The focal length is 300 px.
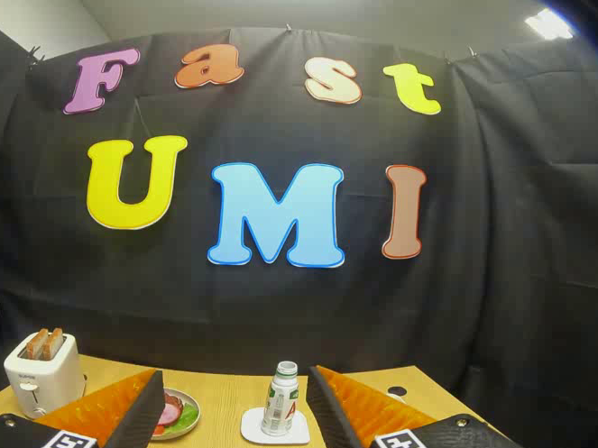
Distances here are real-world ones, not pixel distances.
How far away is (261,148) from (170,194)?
0.270m

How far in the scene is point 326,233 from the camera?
2.461 ft

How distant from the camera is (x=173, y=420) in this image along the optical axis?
0.408 meters

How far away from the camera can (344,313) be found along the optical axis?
75.4cm

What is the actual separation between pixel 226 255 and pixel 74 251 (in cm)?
45.0

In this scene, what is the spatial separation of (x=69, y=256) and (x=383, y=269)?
88.6 cm

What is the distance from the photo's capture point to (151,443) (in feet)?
1.129

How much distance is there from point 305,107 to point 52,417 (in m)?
0.854

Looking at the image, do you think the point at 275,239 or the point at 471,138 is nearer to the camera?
the point at 275,239

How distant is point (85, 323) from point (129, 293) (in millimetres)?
200

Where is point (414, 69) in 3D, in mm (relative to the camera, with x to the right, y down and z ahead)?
(432, -623, 848)

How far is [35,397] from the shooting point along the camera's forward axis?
27.4cm

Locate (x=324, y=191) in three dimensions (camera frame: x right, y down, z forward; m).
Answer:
(0.066, -0.096, 0.756)

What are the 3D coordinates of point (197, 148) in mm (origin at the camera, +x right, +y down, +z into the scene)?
(-254, -234, 722)

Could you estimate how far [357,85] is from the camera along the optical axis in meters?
0.802

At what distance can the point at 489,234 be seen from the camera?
33.15 inches

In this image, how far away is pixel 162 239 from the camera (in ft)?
2.280

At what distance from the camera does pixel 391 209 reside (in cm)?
78.8

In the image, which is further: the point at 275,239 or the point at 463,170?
the point at 463,170

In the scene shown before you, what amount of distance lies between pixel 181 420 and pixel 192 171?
0.673 m

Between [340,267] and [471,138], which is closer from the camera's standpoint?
[340,267]
